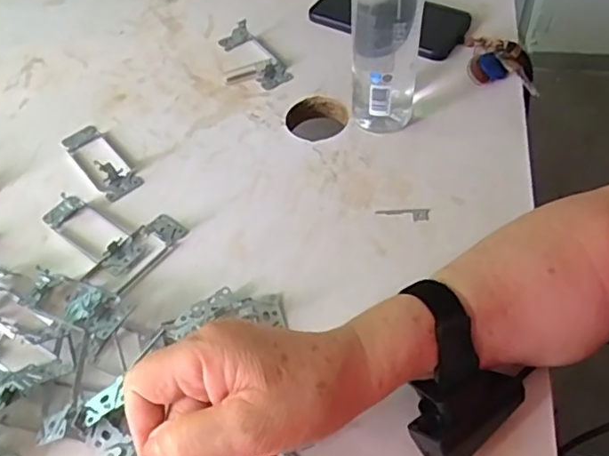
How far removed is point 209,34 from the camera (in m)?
0.631

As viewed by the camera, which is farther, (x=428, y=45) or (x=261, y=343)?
(x=428, y=45)

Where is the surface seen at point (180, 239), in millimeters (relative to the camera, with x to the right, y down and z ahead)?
(-104, 10, 471)

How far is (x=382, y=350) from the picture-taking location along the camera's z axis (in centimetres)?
30.0

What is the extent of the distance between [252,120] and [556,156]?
1.158m

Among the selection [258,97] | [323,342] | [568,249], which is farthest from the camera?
[258,97]

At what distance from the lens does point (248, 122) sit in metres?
0.546

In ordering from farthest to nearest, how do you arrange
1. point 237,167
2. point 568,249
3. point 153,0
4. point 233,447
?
point 153,0
point 237,167
point 568,249
point 233,447

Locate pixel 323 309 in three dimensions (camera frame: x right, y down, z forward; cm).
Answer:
(1.4, 6.1, 42.1)

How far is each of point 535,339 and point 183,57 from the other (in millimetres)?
460

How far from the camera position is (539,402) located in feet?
1.181

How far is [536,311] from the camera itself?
13.27 inches

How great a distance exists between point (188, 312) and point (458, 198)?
238mm

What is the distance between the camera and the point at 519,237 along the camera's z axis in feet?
1.182

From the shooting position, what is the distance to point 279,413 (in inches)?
10.66

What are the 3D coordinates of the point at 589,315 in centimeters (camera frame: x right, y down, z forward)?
(17.3, 5.3, 34.4)

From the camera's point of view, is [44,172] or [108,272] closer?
[108,272]

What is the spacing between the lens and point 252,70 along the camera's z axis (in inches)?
22.85

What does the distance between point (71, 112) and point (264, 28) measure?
22.5 cm

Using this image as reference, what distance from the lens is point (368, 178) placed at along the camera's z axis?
49.4 centimetres

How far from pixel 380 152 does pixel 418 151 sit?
34 millimetres

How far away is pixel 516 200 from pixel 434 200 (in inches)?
2.71

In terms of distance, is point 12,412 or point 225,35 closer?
point 12,412
